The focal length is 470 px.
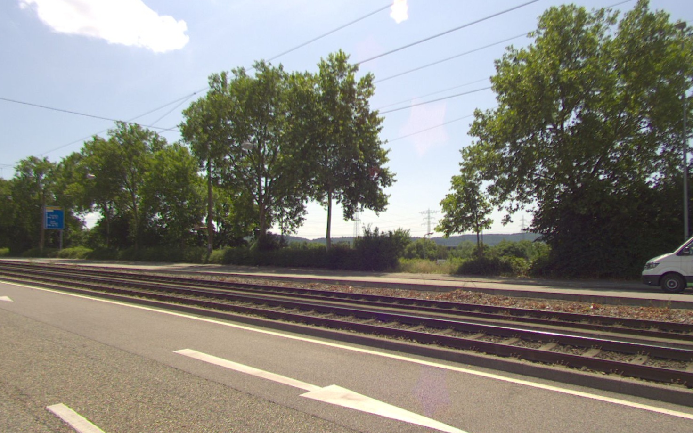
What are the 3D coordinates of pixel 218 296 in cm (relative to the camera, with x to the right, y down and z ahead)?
(-402, 245, 1499)

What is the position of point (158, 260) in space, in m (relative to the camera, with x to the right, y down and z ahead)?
(-20.91, 4.80, 53.71)

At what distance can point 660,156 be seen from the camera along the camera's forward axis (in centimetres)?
2395

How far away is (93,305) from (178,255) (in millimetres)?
41203

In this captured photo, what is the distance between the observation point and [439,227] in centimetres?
2900

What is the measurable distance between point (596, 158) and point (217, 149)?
31.5m

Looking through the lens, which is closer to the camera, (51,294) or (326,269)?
(51,294)

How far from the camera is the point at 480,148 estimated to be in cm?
2908

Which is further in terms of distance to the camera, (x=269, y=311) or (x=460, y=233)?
(x=460, y=233)

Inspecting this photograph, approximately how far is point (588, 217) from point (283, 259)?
24088 millimetres

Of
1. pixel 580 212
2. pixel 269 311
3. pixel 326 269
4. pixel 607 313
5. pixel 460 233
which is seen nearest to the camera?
pixel 607 313

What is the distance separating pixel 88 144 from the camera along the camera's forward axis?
221ft

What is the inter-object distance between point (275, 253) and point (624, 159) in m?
27.6

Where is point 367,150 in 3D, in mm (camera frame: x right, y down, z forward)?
(1566, -4672, 34600)

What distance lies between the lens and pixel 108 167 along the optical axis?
56391 millimetres

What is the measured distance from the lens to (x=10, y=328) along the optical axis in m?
8.87

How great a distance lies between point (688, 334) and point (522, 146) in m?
16.6

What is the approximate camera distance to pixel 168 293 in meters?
16.8

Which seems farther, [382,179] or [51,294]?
[382,179]

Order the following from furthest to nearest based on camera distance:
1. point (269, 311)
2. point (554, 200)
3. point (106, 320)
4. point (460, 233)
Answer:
point (460, 233), point (554, 200), point (269, 311), point (106, 320)

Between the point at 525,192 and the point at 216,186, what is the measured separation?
30.8m

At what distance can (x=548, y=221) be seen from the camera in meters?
25.5

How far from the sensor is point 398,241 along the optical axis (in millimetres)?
33764
